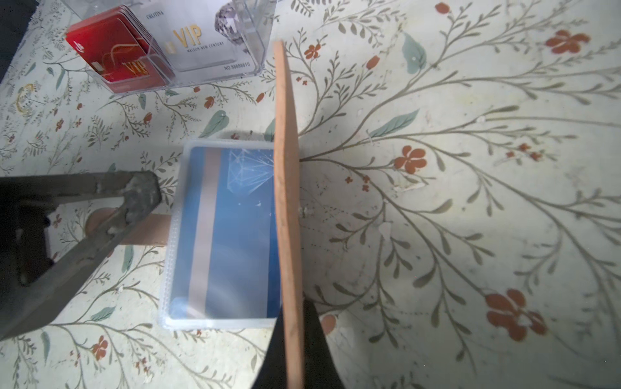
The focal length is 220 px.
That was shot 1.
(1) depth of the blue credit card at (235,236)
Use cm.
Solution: Roughly 12.0 centimeters.
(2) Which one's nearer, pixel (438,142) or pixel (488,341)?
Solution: Pixel (488,341).
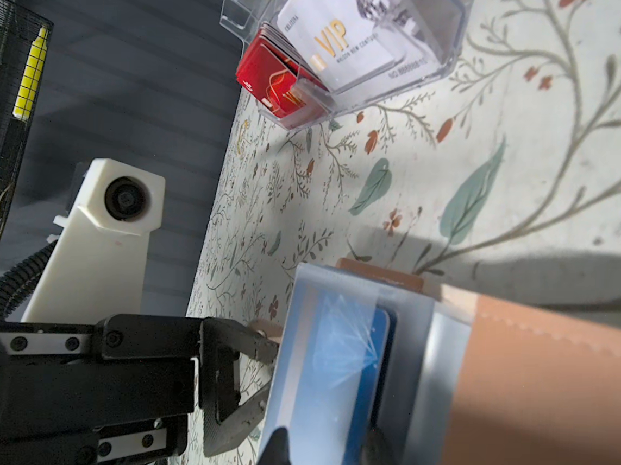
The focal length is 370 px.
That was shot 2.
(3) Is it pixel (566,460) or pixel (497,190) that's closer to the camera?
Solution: Pixel (566,460).
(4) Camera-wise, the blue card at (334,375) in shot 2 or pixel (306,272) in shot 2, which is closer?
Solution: The blue card at (334,375) in shot 2.
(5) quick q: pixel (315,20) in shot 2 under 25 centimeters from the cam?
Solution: Yes.
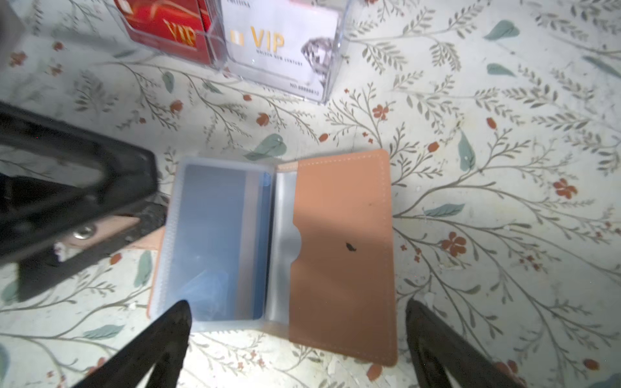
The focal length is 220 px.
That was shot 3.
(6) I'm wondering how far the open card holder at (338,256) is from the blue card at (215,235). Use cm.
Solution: Roughly 7.3 centimeters.
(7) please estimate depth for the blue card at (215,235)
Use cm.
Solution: Roughly 13.0 centimeters.
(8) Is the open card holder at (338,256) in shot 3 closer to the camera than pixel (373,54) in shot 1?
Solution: Yes.
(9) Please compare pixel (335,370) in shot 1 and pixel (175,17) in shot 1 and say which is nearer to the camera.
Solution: Pixel (335,370) in shot 1.
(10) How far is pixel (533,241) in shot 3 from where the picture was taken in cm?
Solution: Roughly 14.9 centimeters.
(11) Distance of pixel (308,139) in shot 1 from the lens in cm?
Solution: Roughly 14.7 centimeters.
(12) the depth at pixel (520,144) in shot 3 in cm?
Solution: Roughly 16.6 centimeters.
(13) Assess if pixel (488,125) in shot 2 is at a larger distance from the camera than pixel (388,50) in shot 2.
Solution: No.
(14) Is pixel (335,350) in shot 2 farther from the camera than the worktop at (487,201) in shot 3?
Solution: No.
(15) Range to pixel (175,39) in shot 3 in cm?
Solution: Roughly 18.5 centimeters.
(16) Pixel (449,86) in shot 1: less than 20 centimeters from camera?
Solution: Yes.
